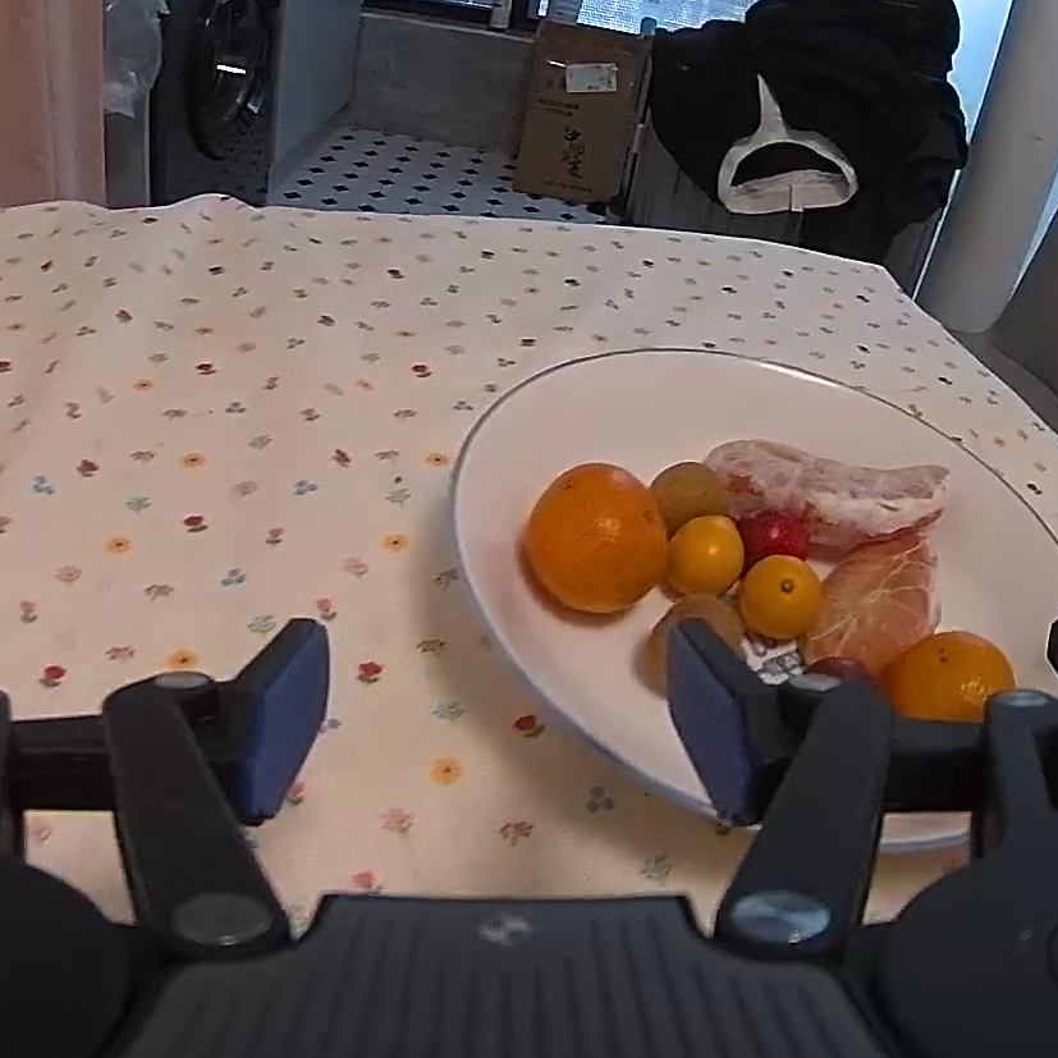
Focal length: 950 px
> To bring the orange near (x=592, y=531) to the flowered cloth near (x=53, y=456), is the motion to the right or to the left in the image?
Left
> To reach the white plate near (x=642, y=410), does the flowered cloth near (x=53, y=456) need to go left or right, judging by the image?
Right
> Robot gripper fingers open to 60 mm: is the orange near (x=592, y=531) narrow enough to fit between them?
Yes
